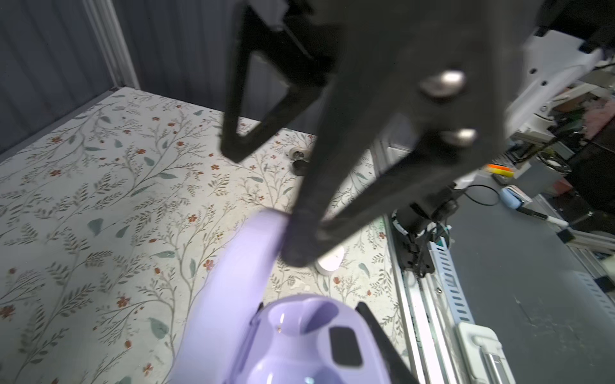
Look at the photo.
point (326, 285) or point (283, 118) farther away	point (326, 285)
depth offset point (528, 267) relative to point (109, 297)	198mm
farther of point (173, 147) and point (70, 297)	point (173, 147)
